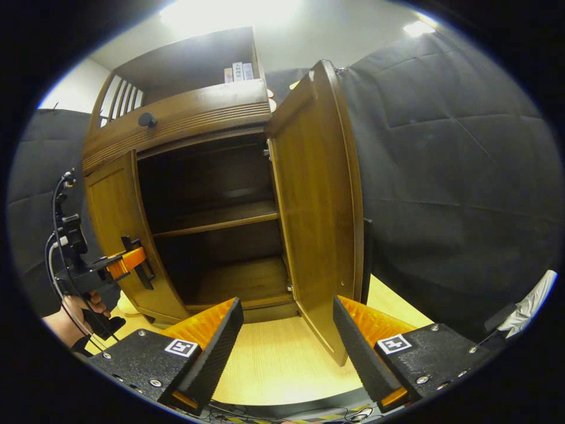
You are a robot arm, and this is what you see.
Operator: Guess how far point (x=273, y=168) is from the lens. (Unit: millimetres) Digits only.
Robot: 373
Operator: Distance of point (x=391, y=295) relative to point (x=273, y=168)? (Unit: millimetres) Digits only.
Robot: 546
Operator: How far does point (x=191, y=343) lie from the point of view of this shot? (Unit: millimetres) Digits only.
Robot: 63
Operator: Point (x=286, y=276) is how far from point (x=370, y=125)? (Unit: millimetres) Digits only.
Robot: 911
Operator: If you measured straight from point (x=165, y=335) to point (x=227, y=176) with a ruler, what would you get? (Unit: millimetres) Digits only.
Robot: 678
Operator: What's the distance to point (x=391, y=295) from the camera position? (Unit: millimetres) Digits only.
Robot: 468
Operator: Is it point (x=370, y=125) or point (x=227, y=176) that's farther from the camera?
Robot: point (x=370, y=125)
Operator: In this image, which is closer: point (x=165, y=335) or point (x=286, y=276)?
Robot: point (x=165, y=335)
